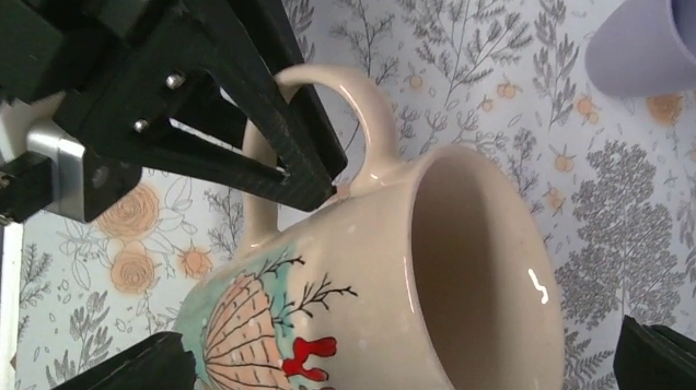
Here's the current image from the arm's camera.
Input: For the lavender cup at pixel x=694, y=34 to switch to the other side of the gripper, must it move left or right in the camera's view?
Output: Left.
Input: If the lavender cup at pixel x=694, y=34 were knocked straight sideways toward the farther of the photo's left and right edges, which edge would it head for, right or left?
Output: Left.
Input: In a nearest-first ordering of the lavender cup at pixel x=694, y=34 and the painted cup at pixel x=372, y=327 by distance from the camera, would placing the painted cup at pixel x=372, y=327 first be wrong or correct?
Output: Correct.
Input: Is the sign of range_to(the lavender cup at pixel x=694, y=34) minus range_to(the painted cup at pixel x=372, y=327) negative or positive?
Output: Positive.
